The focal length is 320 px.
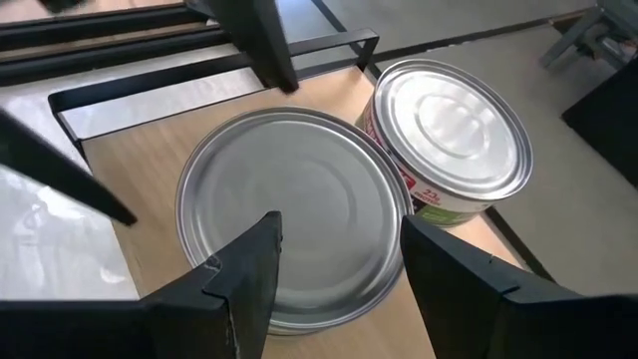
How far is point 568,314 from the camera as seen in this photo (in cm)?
4.6

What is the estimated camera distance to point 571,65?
2.09 m

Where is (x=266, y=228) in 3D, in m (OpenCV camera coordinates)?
(-0.014, 0.014, 0.093)

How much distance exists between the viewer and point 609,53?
216.8 cm

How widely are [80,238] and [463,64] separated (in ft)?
6.54

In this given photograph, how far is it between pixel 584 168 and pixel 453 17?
45.07 inches

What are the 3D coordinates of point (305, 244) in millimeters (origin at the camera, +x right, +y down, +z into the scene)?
(-4, 23, 115)

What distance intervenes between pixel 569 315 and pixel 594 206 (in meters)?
2.06

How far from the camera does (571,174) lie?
166.0cm

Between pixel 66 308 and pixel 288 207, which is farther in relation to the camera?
pixel 288 207

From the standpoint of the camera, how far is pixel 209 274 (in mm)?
66

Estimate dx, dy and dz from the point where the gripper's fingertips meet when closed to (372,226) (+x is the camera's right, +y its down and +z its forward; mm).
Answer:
(10, 0, 13)

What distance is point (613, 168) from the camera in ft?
5.83

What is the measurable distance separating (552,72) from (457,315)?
251.4 cm

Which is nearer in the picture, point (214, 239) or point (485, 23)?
point (214, 239)

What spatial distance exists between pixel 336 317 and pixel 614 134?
2.43 metres

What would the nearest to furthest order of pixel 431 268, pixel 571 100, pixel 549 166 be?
pixel 431 268, pixel 549 166, pixel 571 100

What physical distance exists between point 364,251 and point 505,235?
155.2cm

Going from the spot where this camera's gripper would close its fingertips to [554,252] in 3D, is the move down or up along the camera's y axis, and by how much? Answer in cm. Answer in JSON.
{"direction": "down", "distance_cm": 30.9}

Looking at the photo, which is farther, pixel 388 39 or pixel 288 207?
pixel 388 39

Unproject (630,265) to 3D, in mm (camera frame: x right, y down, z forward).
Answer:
(1452, 404, 1487)

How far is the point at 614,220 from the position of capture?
62.42 inches

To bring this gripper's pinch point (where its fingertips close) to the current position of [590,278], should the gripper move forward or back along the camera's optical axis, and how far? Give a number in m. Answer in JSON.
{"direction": "forward", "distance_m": 1.294}

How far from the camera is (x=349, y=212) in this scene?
12.2cm

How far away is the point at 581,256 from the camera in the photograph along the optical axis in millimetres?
1444

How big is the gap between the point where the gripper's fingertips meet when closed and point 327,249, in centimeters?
1.2

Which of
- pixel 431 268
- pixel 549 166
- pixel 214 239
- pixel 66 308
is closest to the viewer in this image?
pixel 66 308
